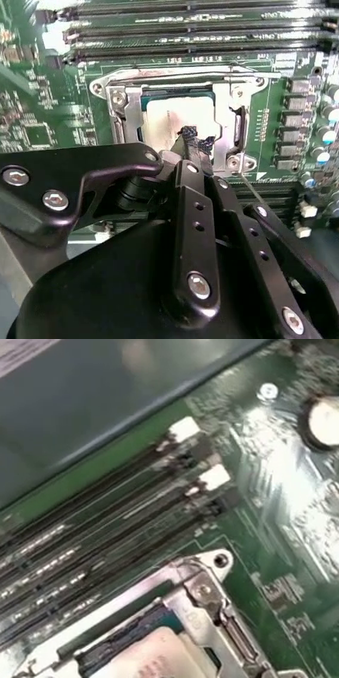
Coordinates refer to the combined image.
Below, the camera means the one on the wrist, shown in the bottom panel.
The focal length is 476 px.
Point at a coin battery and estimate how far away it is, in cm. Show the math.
Pixel: (332, 421)
Edges: (331, 396), (331, 450)
Span in the image = 450 − 396 = 54 px
True span ≈ 2.1 cm
Depth = focal length × true span ÷ span in the image = 476 × 2.1 ÷ 54 = 18.5 cm
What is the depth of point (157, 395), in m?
0.17
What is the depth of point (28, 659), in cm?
18.4
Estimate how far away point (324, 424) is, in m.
0.18
